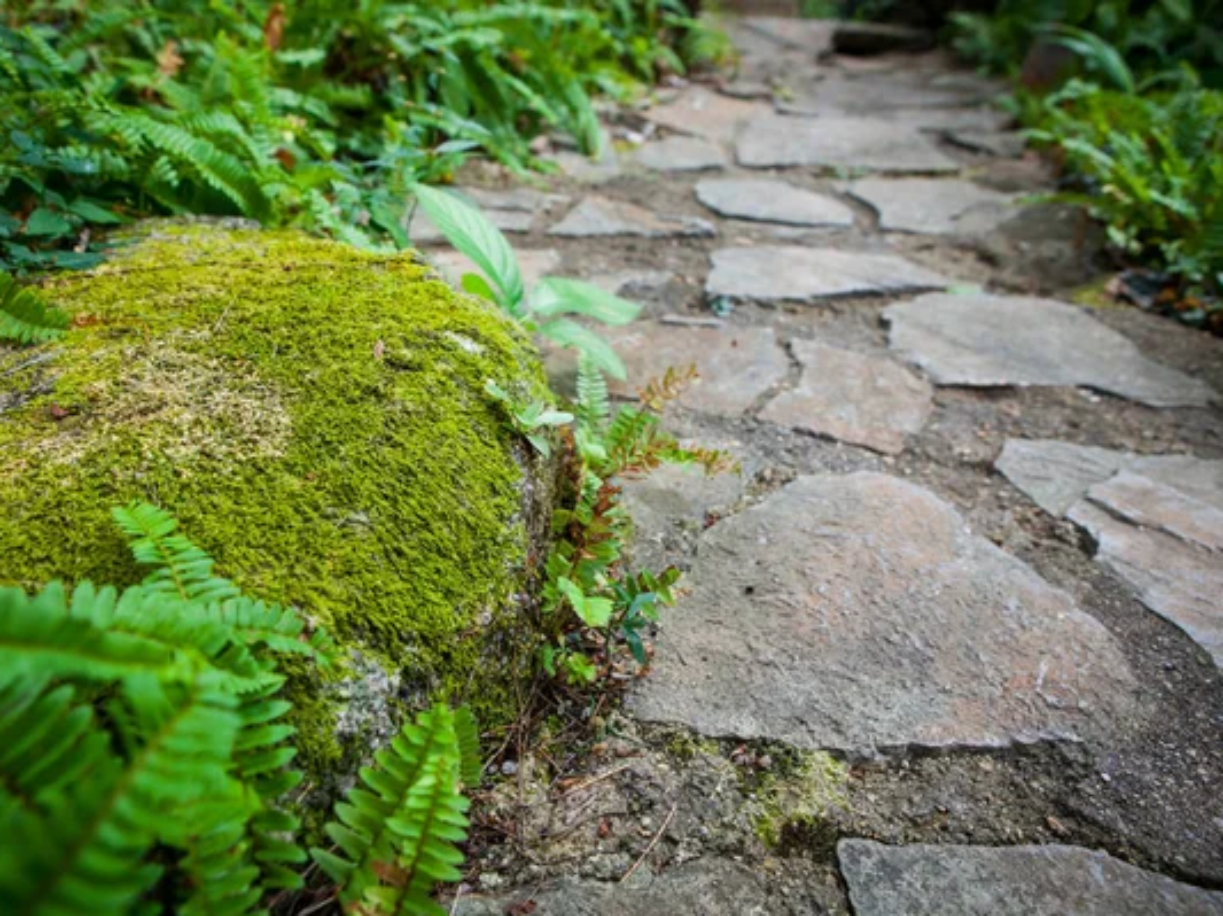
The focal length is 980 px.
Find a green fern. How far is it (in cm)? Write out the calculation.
Location: (404, 818)
Edges: (361, 912), (457, 712)
Size in the image = √((457 − 361)² + (912 − 712)²) = 222 px
Physical size ≈ 14.7 cm
Distance from the camera = focal length × physical size / size in the image = 980 × 14.7 / 222 = 64.9 cm
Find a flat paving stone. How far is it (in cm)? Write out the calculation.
Location: (877, 630)
Edges: (675, 611), (1120, 657)
Size in the image = √((1120 − 675)² + (657 − 611)²) = 447 px
Physical size ≈ 43.7 cm
Distance from the camera = focal length × physical size / size in the image = 980 × 43.7 / 447 = 95.8 cm
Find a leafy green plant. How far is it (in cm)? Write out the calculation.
Location: (609, 529)
Edges: (581, 682), (650, 384)
Size in the image = √((650 − 581)² + (682 − 384)²) = 306 px
Physical size ≈ 29.3 cm
Distance from the camera = focal length × physical size / size in the image = 980 × 29.3 / 306 = 93.8 cm
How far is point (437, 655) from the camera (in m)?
0.772
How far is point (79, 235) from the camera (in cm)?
114.4
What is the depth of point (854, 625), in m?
0.967
